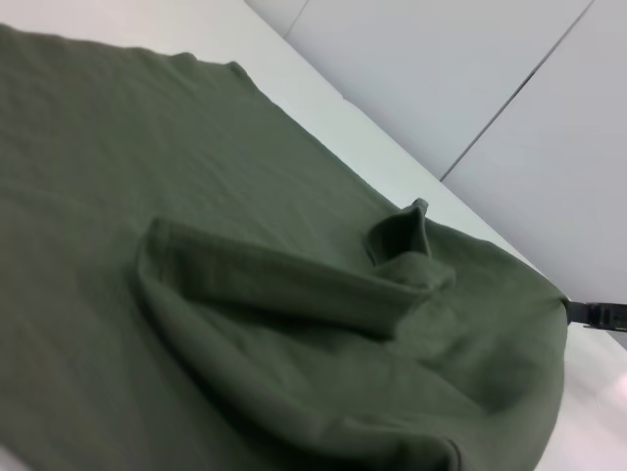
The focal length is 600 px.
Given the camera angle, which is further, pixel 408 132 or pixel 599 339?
pixel 408 132

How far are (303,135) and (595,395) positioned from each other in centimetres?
43.7

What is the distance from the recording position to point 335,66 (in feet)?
3.478

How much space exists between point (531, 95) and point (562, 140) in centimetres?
8.4

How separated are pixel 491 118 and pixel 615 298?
329 mm

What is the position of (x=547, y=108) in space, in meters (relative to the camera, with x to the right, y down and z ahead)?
(0.362, -0.198, 0.909)

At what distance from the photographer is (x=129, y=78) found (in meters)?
0.515

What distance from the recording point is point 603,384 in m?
0.713

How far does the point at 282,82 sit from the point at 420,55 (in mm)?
295

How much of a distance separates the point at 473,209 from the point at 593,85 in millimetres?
247

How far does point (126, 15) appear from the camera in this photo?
616 millimetres

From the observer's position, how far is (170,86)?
1.817ft

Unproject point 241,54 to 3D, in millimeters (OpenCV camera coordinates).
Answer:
(-87, -245, 793)

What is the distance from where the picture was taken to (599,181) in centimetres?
88.7

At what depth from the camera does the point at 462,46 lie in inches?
37.67

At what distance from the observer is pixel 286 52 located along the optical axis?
0.992m

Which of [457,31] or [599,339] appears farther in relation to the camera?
[457,31]

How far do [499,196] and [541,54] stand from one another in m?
0.220

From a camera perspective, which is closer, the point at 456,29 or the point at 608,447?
the point at 608,447

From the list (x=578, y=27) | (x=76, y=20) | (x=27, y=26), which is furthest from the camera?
(x=578, y=27)

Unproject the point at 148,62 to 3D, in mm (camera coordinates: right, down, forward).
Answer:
(-147, -164, 556)

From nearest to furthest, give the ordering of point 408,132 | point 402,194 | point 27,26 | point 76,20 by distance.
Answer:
point 27,26 < point 76,20 < point 402,194 < point 408,132

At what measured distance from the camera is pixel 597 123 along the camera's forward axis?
879 millimetres
